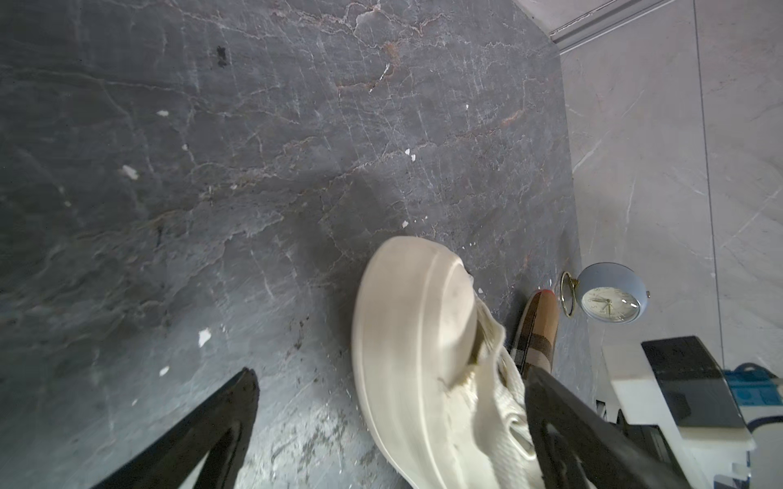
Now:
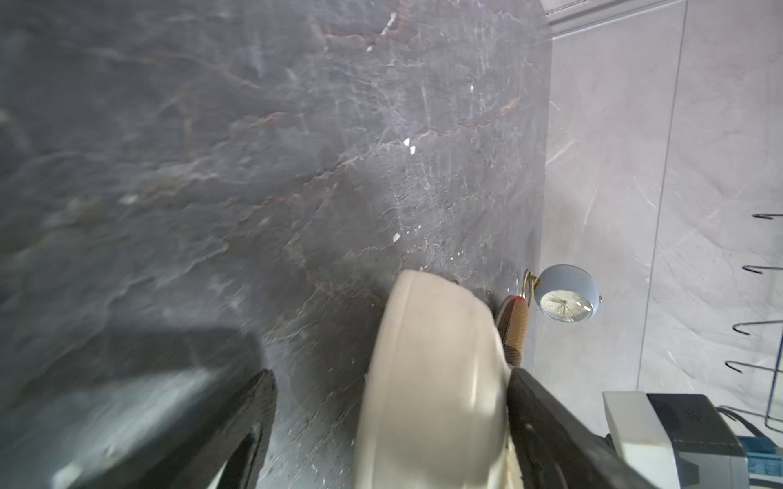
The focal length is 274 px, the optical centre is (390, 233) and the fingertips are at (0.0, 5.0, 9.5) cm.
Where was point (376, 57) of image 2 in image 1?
[376, 95]
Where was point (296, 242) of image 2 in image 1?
[326, 219]
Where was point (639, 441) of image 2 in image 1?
[626, 377]
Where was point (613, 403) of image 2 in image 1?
[607, 352]
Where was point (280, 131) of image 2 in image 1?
[312, 148]
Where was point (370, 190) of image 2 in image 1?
[379, 186]
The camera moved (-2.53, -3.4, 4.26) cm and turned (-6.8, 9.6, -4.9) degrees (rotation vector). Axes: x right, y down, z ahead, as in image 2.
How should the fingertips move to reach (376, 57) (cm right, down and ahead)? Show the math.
In image 1: (376, 95)
Lens distortion: small
Corrected for the turn = (376, 95) rotated by (6.8, -9.6, 4.9) degrees = (341, 45)
Disparity in x = 341 - 376 = -35 px
Pixels from centre = 341 - 390 = -49 px
Depth = (focal length * move right - pixels from centre * move ahead) / disparity = (274 * (-2.53) - (-49) * 4.26) / (-35) = (-693.22 - (-208.74)) / (-35) = -484.48 / (-35) = 13.8 cm
Right of the camera ~ -0.7 cm
Down from the camera ~ -8.3 cm
Offset = (right, down, depth) - fingertips = (-0.7, -8.3, 13.8) - (0.0, 5.0, 9.5) = (-0.7, -13.3, 4.3) cm
If I closed now, would that point be between the fingertips? no
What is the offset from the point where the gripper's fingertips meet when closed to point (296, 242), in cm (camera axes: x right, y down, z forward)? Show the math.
In image 1: (326, 219)
Lens distortion: small
Corrected for the turn = (326, 219) rotated by (6.8, -9.6, 4.9) degrees = (277, 176)
Disparity in y = 176 - 242 = -66 px
Pixels from centre = 176 - 233 = -57 px
Depth = (focal length * move down - pixels from centre * move ahead) / disparity = (274 * (-3.4) - (-57) * 4.26) / (-66) = (-931.6 - (-242.82)) / (-66) = -688.78 / (-66) = 10.4 cm
Right of the camera = (x - centre x) * depth / focal length = (296 - 390) * 10.4 / 274 = -3.6 cm
Down from the camera = (y - centre y) * depth / focal length = (242 - 233) * 10.4 / 274 = 0.3 cm
Offset = (right, down, depth) - fingertips = (-3.6, 0.3, 10.4) - (0.0, 5.0, 9.5) = (-3.6, -4.7, 0.9) cm
If I closed now, would that point be between the fingertips? no
